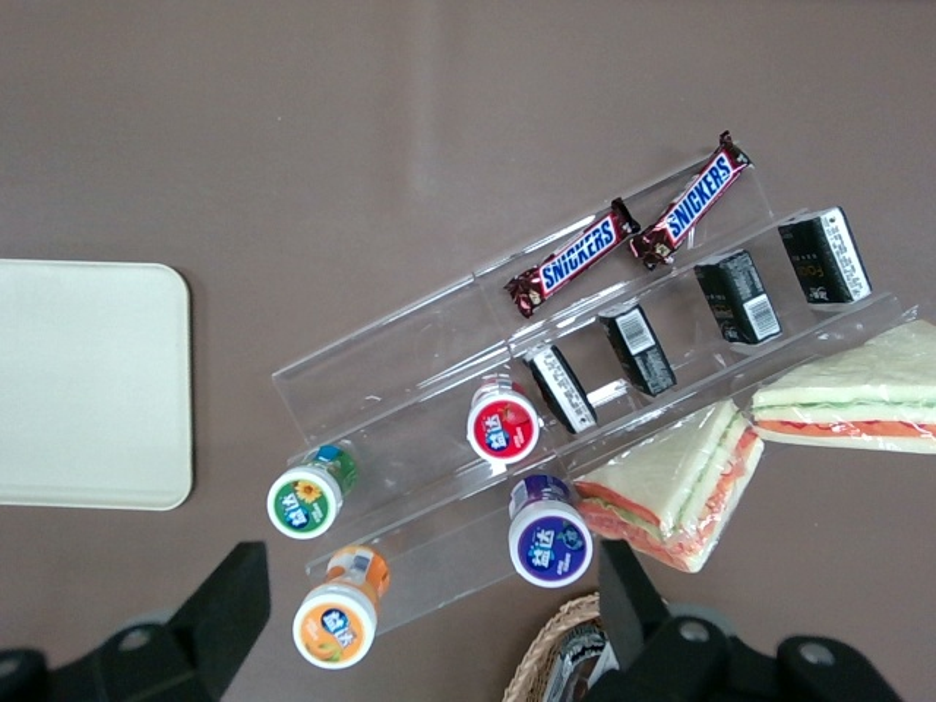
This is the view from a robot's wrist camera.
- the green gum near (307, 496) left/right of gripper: left
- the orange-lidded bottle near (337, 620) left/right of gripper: left
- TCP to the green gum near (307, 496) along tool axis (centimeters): 27
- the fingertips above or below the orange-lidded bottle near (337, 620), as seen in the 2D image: above
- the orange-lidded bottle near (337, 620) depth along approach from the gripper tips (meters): 0.20
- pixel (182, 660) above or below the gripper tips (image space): below
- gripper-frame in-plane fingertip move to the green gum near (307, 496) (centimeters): left 12, down 9
